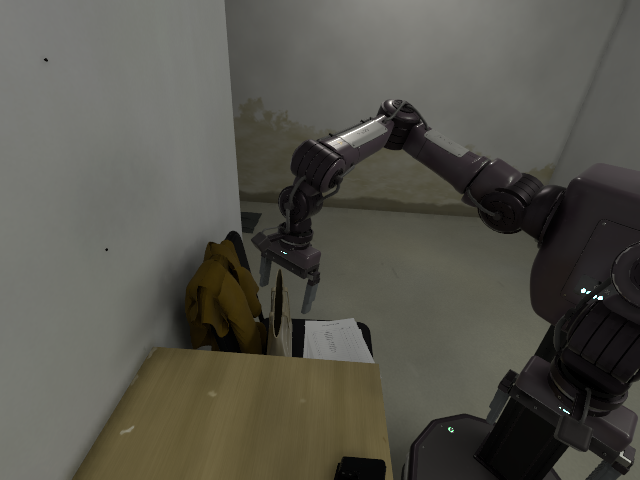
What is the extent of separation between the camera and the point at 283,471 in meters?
0.618

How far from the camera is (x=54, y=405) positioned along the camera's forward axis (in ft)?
1.771

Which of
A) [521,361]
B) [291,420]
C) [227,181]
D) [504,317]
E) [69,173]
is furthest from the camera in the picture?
[504,317]

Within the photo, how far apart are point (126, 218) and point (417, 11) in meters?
2.742

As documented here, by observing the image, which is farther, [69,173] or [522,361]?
[522,361]

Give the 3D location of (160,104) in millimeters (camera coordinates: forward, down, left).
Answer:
(802, -327, 385)

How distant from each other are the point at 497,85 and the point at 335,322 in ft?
8.388

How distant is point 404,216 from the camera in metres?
3.299

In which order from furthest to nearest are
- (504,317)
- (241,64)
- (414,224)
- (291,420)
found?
(414,224) → (241,64) → (504,317) → (291,420)

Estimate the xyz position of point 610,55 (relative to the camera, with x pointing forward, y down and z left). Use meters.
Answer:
(2.544, -1.412, -2.223)

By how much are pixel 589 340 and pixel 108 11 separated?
874mm

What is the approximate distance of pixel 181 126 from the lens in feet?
3.025

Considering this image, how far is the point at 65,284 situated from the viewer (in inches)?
21.45

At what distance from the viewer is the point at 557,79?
8.895 feet

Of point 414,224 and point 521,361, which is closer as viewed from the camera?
point 521,361

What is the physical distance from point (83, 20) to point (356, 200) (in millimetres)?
2895

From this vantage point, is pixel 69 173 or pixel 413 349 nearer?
pixel 69 173

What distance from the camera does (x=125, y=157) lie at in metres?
0.680

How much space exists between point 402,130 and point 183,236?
2.231 feet

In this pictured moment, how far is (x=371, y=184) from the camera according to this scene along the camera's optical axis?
3.245 metres

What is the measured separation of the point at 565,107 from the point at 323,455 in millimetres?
3371

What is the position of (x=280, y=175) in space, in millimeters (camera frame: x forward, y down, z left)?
(3243, -629, 385)

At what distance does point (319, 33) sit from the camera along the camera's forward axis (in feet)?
8.625
